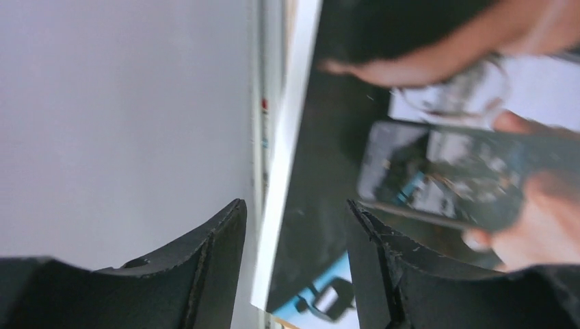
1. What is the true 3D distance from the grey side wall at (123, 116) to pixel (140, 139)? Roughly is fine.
approximately 18 mm
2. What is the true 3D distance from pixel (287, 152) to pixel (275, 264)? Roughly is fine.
approximately 114 mm
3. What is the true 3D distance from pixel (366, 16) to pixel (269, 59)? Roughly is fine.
approximately 119 mm
